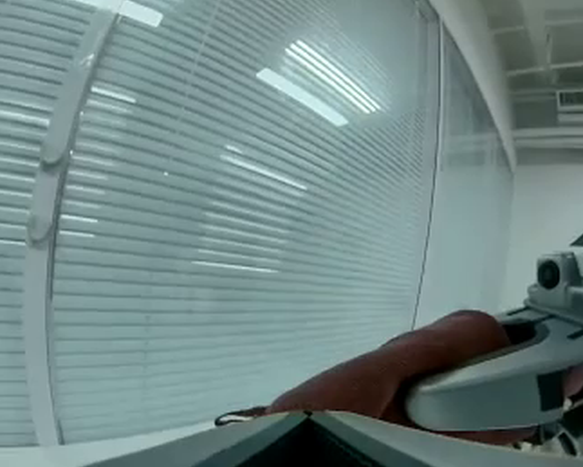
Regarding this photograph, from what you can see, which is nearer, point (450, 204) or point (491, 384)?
point (491, 384)

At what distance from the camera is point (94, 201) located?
36.4 centimetres

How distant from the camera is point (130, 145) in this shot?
0.397 meters

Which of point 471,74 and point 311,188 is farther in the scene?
point 471,74

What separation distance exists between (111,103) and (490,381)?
53.3 cm

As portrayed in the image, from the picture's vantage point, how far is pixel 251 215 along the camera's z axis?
20.66 inches

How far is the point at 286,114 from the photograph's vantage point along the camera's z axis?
567 mm

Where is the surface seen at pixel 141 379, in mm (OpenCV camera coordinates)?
(-258, 235, 388)

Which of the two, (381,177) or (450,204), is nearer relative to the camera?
(381,177)

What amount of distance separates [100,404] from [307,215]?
0.534m

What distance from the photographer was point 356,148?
69.9 centimetres

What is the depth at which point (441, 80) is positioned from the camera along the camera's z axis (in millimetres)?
1024

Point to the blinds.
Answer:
[188, 184]

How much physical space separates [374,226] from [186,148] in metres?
0.518

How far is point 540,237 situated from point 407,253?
2.534 metres

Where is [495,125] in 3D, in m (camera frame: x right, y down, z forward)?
(1.532, -0.899, 1.761)

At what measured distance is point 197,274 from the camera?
0.460 m

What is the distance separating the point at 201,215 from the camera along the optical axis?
468 mm
